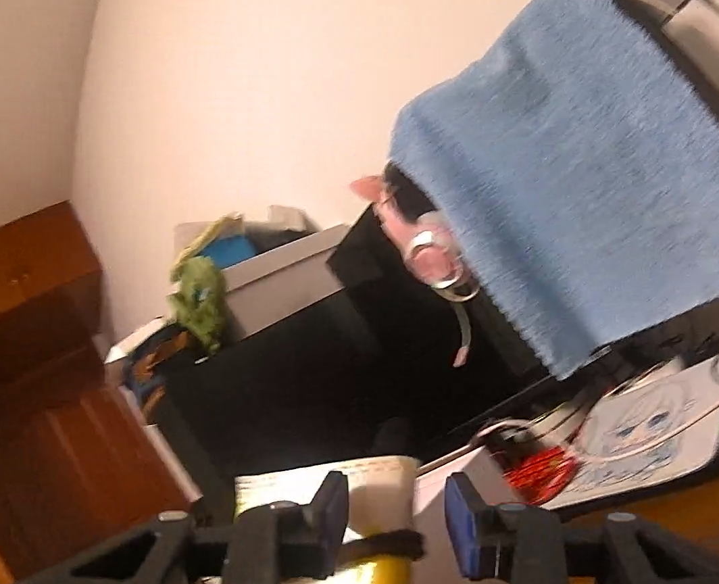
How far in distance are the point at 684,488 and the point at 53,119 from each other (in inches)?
90.79

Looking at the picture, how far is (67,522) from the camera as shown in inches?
72.79

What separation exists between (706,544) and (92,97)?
6.982ft

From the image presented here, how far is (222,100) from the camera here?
44.61 inches

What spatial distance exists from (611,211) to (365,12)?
570 mm

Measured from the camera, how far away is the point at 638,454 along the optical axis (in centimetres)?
37.4

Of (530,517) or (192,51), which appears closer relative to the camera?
(530,517)

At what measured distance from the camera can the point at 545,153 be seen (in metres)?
0.506

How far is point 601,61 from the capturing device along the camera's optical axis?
0.438 metres

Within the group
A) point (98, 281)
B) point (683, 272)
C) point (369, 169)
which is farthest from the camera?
point (98, 281)

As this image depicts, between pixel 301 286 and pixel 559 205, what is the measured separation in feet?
1.549

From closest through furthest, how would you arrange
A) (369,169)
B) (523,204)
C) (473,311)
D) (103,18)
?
(523,204), (473,311), (369,169), (103,18)

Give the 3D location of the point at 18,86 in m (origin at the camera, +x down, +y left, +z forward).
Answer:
(-0.856, 1.333, 1.517)

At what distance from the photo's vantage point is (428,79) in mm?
755

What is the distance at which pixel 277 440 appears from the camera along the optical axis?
0.683 meters

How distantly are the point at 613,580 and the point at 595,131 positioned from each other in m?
0.499

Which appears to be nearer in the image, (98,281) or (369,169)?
(369,169)

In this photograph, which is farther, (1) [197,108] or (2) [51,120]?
(2) [51,120]

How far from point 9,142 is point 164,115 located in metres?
0.961

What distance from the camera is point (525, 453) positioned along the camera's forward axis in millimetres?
608

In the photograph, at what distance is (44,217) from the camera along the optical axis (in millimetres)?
2026

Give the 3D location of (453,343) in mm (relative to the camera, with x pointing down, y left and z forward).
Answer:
(70, -130, 692)

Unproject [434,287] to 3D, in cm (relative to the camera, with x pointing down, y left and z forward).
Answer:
(-0.6, -9.4, 63.4)
